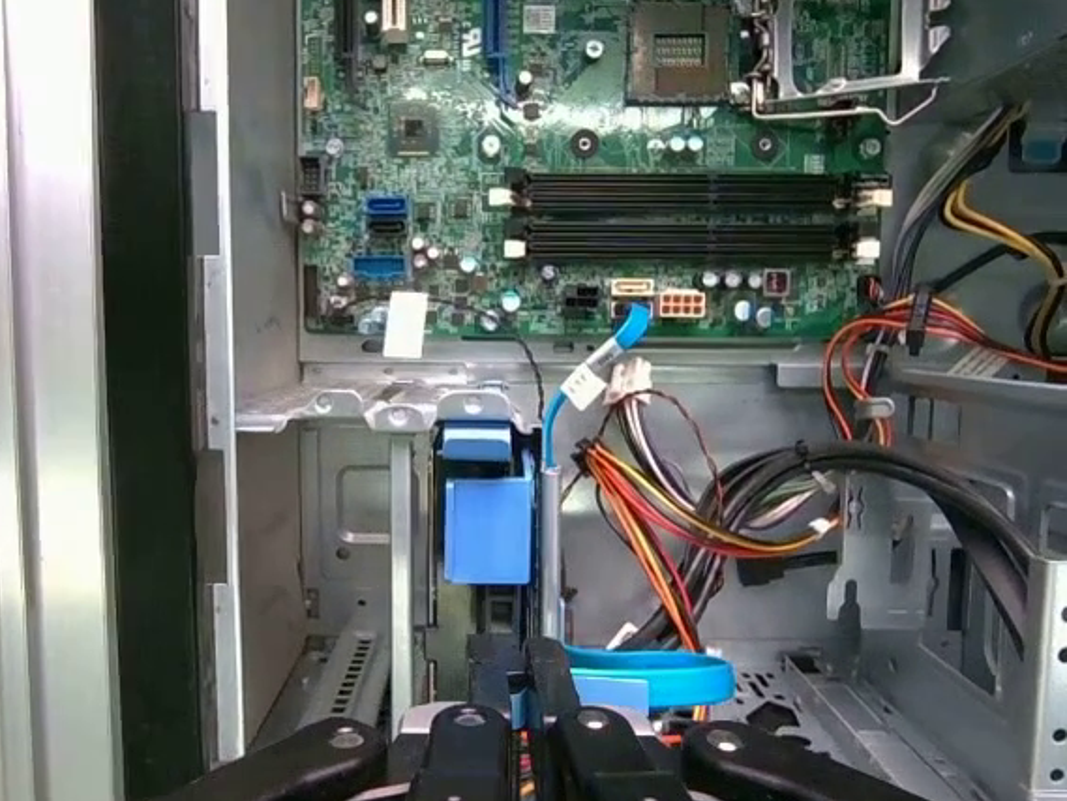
| width of the square processor socket at [677, 38] in scene (inches) | 1.6 |
| camera-to-square processor socket at [677, 38] distance (inches) | 12.0 |
